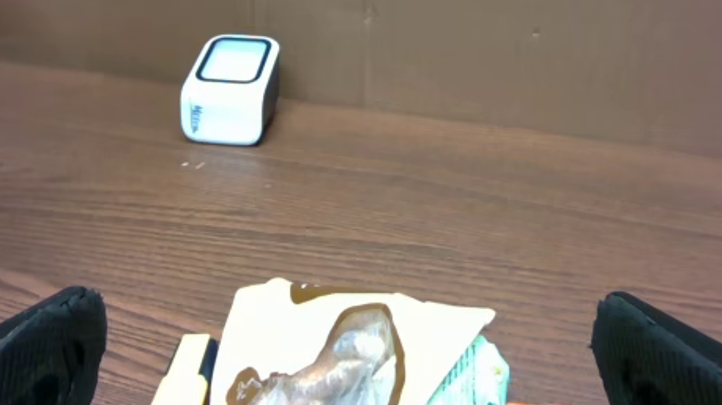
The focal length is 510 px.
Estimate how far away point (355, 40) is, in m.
0.615
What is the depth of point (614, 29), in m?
0.523
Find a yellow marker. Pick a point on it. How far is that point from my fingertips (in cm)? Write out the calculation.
Where the fingertips would meet: at (351, 316), depth ≈ 9.5 cm
Yellow marker: at (193, 350), depth ≈ 27.9 cm
Ahead = object depth - fingertip depth = 27.9 - 9.5 = 18.4 cm
Right of the fingertips ≈ -8.7 cm
Down from the fingertips ≈ 8.7 cm
Straight-line distance = √(ahead² + right² + down²) = √(18.4² + (-8.7)² + 8.7²) = 22.1 cm
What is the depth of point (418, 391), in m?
0.245
